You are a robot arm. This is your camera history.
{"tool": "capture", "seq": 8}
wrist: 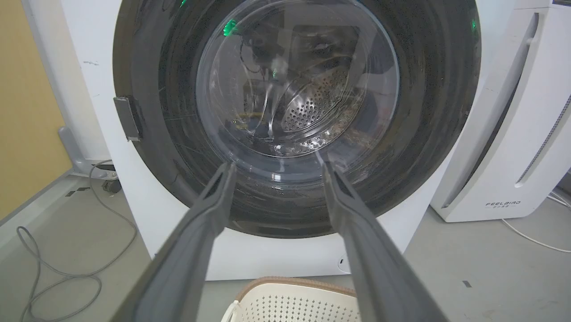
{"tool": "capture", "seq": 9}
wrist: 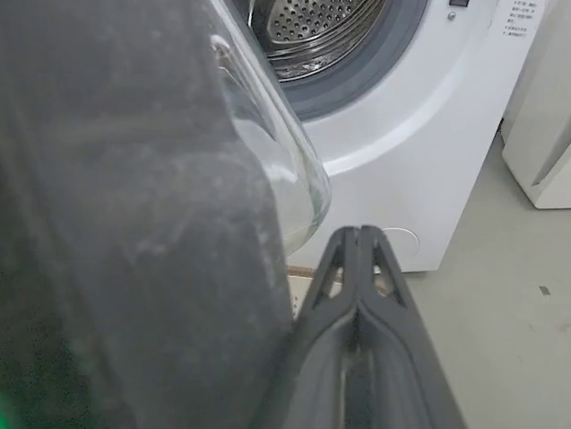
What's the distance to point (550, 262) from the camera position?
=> About 797 mm
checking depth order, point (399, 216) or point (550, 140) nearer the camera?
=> Point (399, 216)
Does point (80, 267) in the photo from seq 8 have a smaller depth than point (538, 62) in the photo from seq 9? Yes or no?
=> Yes
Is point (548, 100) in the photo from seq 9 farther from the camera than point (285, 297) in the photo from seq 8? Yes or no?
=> Yes
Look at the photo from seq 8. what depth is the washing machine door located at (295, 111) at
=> About 385 mm
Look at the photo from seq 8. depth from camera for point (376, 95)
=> About 357 mm
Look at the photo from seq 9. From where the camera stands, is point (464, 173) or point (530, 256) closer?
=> Point (464, 173)
